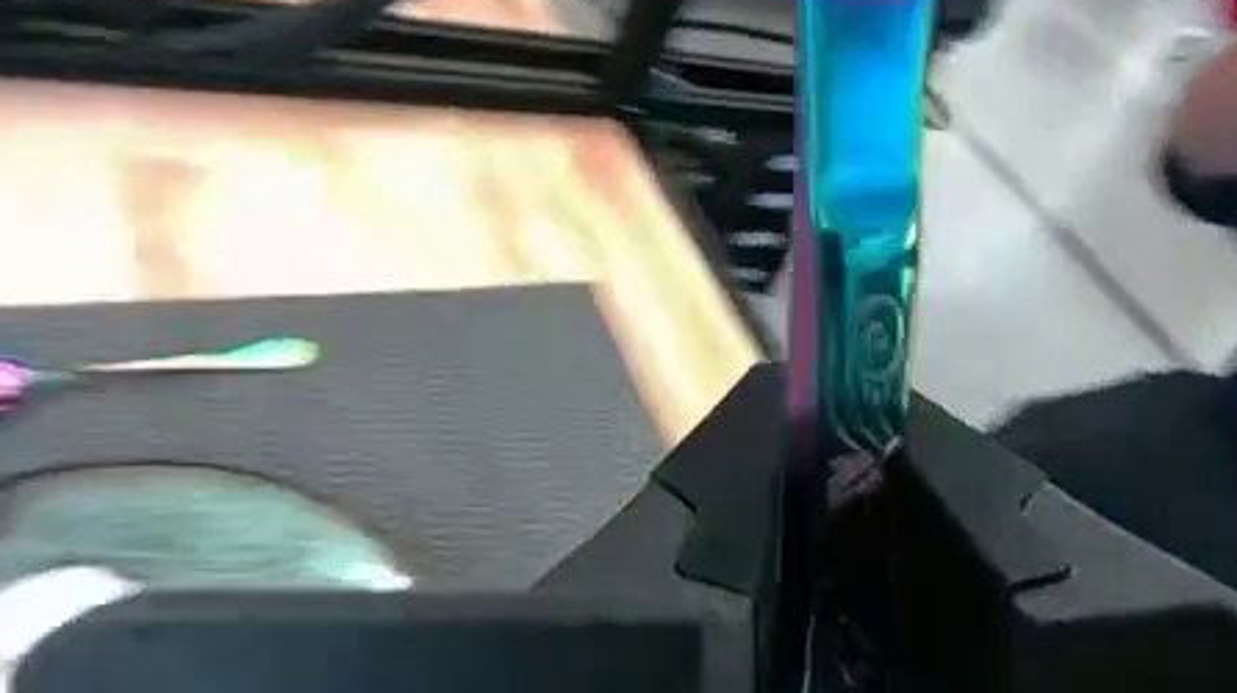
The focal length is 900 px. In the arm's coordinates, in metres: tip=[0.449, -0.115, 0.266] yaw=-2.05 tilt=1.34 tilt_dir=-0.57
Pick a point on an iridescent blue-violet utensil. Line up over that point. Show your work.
Iridescent blue-violet utensil: pixel (858, 48)
Where the gripper would land: below the picture
Offset right in the picture ≈ -0.018 m
Offset up in the picture ≈ -0.013 m (measured in the arm's xy plane; from this camera angle, the point appears above the landing spot)
Picture right, in the arm's axes = (cos(yaw), sin(yaw)) = (cos(-2.05), sin(-2.05)) = (-0.461, -0.887)
Picture up, in the arm's axes = (-sin(yaw), cos(yaw)) = (0.887, -0.461)
Move = offset right × picture right + offset up × picture up = -0.018 × (-0.461, -0.887) + (-0.013) × (0.887, -0.461) = (-0.003, 0.022) m
Target = tip + move = (0.449, -0.115) + (-0.003, 0.022) = (0.446, -0.093) m
Length of the move = √((-0.003)² + 0.022²) = 0.022 m
Lined up to begin with (within 0.02 m)? 0.022 ≥ 0.02, so no
